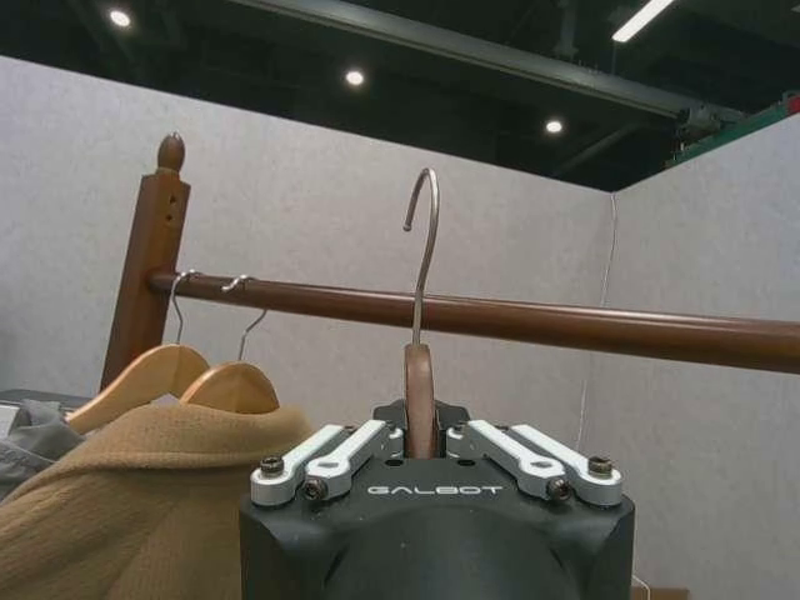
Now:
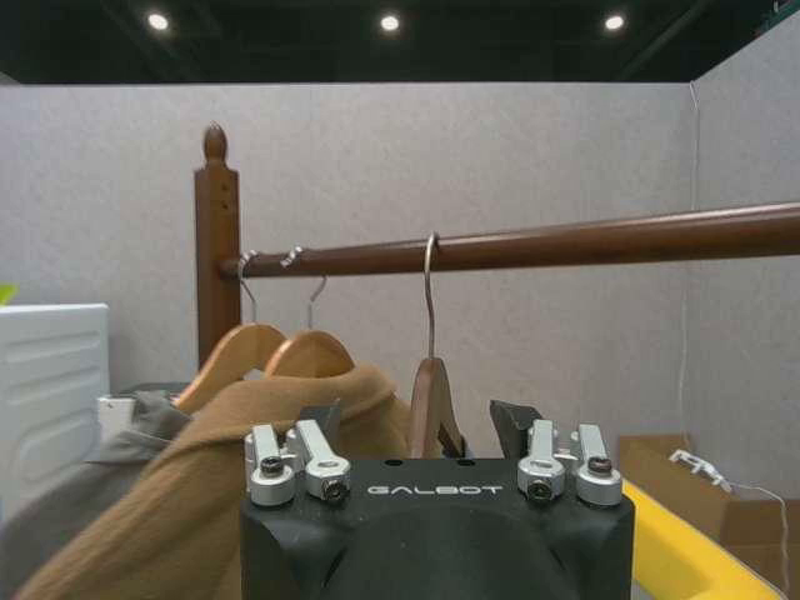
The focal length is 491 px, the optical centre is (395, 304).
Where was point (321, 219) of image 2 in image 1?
[255, 248]
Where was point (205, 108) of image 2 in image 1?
[155, 114]
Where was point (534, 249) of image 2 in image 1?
[486, 319]
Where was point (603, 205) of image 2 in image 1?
[525, 286]
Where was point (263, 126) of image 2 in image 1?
[212, 145]
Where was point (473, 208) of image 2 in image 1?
[406, 266]
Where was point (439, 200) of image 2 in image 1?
[375, 252]
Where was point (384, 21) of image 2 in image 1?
[350, 75]
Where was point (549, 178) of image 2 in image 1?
[481, 251]
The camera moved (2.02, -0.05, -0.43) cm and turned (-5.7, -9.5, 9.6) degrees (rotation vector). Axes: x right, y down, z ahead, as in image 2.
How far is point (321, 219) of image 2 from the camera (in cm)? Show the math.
Match in image 1: (255, 248)
Lens distortion: small
Corrected for the turn = (255, 248) rotated by (5.7, 9.5, -9.6) degrees = (327, 218)
Disparity in x = 327 - 321 = 6 px, too small to triangulate
Depth: about 190.0 cm
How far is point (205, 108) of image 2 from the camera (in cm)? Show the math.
Match in image 1: (155, 114)
Lens distortion: small
Corrected for the turn = (155, 114) rotated by (5.7, 9.5, -9.6) degrees = (211, 107)
Disparity in x = 211 - 205 = 6 px, too small to triangulate
Depth: about 188.3 cm
